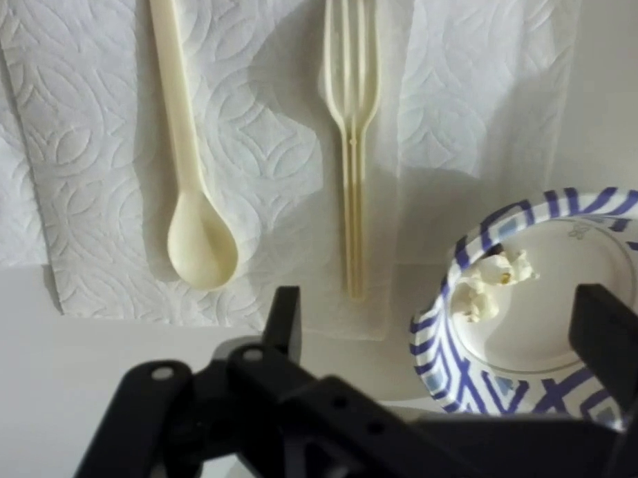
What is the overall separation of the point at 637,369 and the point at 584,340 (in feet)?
0.09

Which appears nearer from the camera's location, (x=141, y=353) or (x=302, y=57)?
(x=302, y=57)

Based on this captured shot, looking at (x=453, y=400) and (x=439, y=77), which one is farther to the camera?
(x=453, y=400)

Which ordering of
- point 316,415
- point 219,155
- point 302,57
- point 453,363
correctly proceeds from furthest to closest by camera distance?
point 453,363 > point 219,155 > point 302,57 > point 316,415

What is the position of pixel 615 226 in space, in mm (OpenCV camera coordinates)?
(143, -6, 239)

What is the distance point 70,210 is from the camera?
264 millimetres

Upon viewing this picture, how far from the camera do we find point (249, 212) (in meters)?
0.26

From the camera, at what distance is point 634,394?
0.406 feet

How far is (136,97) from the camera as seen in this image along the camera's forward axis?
0.774ft

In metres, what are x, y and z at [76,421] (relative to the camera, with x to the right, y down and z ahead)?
(-0.157, 0.118, 0.335)

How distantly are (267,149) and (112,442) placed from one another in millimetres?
175

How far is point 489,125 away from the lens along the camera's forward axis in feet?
0.77

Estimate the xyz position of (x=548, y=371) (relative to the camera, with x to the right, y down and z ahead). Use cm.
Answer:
(13.2, 7.7, 28.6)

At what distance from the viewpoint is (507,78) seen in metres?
0.23

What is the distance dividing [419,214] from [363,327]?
0.246ft

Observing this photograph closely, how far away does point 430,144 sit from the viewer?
0.24m

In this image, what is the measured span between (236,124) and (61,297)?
0.475ft

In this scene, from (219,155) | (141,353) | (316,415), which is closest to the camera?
(316,415)

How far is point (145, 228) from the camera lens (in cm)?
26.7

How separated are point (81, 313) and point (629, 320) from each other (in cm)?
27.3

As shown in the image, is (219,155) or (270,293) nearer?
(219,155)

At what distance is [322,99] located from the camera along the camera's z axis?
0.23 m

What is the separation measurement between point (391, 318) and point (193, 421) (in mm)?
187
